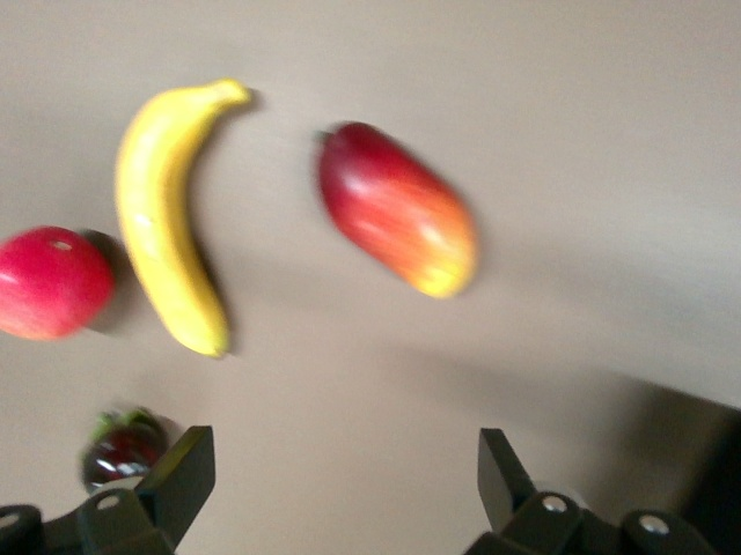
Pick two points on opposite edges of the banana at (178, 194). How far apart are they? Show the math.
True size ≈ 16.3 cm
Endpoints: (166, 328), (188, 87)
Size in the image = √((188 - 166)² + (328 - 87)²) = 242 px
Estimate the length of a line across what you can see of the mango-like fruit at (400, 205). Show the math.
True size ≈ 6.1 cm
Endpoints: (365, 251), (430, 169)
Size in the image = √((430 - 365)² + (251 - 169)²) = 105 px
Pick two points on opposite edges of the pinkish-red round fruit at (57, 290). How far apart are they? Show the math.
True size ≈ 7.6 cm
Endpoints: (57, 228), (57, 338)
Size in the image = 338 - 228 = 110 px
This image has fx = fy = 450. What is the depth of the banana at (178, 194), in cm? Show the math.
Distance from the camera = focal length × true size / size in the image = 450 × 16.3 / 242 = 30.3 cm
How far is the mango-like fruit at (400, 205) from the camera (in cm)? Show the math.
Distance from the camera = focal length × true size / size in the image = 450 × 6.1 / 105 = 26.1 cm
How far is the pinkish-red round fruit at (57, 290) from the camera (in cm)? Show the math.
Distance from the camera = focal length × true size / size in the image = 450 × 7.6 / 110 = 31.1 cm
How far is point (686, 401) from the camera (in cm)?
29.9
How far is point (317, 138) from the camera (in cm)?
30.5
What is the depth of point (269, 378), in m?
0.343
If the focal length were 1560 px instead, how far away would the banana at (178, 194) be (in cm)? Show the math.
Distance from the camera = focal length × true size / size in the image = 1560 × 16.3 / 242 = 105.1 cm
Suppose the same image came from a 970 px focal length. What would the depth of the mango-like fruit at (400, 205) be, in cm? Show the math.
Distance from the camera = focal length × true size / size in the image = 970 × 6.1 / 105 = 56.4 cm
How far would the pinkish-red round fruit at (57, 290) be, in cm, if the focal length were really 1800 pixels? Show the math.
Distance from the camera = focal length × true size / size in the image = 1800 × 7.6 / 110 = 124.4 cm
